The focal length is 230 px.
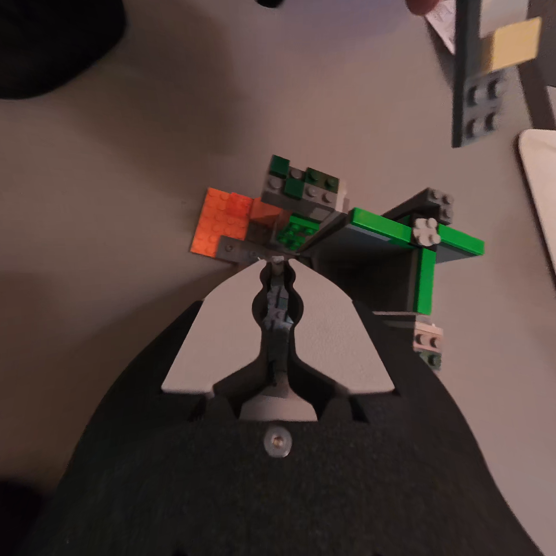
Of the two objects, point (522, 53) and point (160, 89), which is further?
point (160, 89)

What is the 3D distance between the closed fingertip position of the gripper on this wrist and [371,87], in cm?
20.7

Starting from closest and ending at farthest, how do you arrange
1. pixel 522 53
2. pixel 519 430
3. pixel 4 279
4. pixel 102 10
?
pixel 522 53 → pixel 4 279 → pixel 102 10 → pixel 519 430

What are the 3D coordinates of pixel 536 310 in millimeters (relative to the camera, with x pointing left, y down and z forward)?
(-261, 33, 236)

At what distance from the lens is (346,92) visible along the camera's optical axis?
21.2cm

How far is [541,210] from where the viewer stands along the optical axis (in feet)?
0.829

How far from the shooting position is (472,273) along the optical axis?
0.220 m

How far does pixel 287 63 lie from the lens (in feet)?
0.652

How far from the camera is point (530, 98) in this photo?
0.938 ft

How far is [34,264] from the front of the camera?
13.3 centimetres

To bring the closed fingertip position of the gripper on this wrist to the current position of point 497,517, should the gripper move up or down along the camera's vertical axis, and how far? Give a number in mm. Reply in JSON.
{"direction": "down", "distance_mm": 52}

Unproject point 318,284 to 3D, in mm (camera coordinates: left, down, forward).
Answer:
(-18, 3, 105)

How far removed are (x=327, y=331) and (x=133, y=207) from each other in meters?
0.146

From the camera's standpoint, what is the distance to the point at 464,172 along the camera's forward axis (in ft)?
0.779

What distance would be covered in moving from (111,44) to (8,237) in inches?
5.66

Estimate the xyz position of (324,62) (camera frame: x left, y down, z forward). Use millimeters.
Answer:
(-41, -193, 209)

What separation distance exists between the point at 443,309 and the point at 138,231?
0.249 metres

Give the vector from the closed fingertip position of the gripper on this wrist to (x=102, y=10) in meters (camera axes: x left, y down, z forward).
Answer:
(0.114, -0.164, 0.006)

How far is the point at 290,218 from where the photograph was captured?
11.6 centimetres

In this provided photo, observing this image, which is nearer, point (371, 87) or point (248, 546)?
point (248, 546)

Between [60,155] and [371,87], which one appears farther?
[371,87]

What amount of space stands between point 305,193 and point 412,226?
56 millimetres

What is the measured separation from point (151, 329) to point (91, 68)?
17.8 cm

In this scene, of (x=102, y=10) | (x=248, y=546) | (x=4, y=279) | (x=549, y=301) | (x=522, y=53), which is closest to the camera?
(x=248, y=546)

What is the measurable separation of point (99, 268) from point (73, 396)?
0.238 feet

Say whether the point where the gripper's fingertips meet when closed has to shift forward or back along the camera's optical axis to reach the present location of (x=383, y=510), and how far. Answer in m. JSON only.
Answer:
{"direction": "back", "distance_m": 0.103}

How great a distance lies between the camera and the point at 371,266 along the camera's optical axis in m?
0.148
